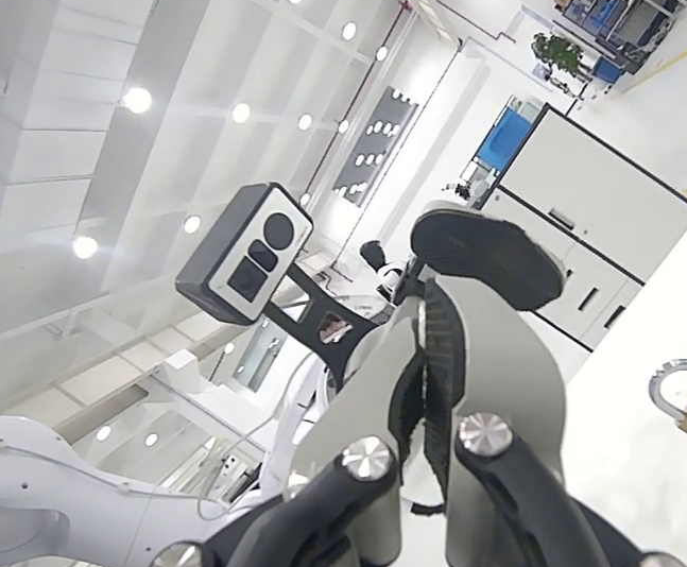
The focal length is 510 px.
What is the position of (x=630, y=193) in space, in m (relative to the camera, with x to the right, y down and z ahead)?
(1.221, -0.393, 2.062)

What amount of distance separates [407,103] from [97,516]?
6.450 meters

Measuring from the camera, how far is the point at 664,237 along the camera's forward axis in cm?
205.1

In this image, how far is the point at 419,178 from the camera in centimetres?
621.5

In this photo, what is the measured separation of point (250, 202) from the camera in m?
0.255

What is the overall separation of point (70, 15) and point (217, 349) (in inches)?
149.34

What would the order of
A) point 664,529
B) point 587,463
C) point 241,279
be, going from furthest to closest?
point 587,463, point 664,529, point 241,279

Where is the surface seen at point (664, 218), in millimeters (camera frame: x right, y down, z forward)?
(1366, -290, 2040)

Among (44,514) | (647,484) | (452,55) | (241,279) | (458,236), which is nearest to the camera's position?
(458,236)

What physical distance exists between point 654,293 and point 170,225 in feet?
16.693

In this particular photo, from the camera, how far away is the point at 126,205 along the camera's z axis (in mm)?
4483

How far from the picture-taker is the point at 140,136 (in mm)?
4270

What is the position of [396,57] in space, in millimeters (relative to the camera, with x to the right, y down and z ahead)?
(682, -2828, 6390)

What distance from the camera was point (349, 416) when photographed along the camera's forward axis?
10.1 centimetres

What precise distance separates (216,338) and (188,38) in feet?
10.551

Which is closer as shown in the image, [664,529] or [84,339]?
[664,529]

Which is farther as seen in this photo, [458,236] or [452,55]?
[452,55]

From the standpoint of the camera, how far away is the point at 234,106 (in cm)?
494.4

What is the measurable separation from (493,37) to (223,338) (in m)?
4.884

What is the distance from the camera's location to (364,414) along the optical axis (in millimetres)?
101

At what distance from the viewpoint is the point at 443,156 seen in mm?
6230

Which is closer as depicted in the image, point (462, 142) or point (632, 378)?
point (632, 378)

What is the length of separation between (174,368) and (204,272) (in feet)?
18.412
